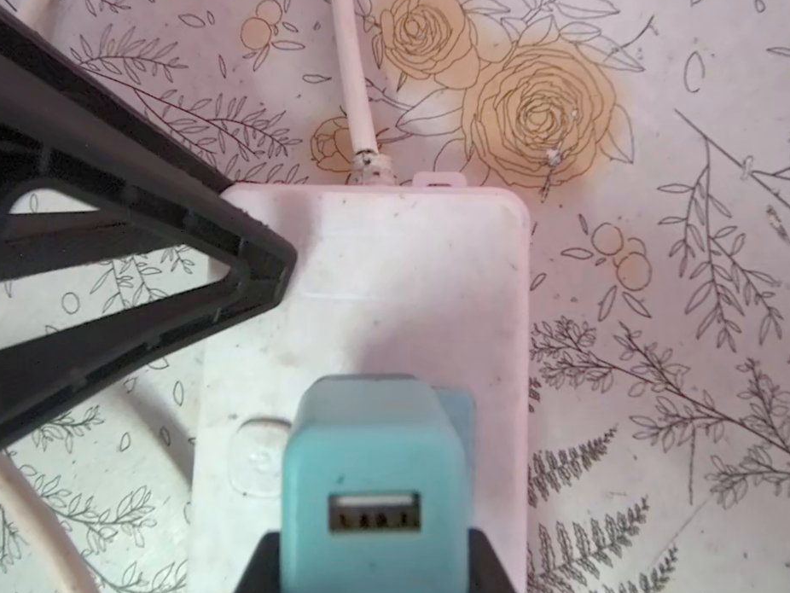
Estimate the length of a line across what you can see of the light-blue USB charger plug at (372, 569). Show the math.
True size ~ 2.5 cm
Opposite edges: (280, 569), (468, 571)
Size in pixels = sqrt((468 - 280)**2 + (571 - 569)**2) = 188 px
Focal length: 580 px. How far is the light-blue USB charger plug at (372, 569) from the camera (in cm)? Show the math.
Depth = focal length * true size / size in pixels = 580 * 2.5 / 188 = 7.7 cm
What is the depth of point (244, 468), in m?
0.132
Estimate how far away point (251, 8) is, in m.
0.180
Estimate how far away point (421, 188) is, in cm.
13.6
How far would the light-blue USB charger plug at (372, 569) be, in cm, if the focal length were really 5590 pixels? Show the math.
Depth = focal length * true size / size in pixels = 5590 * 2.5 / 188 = 74.3 cm
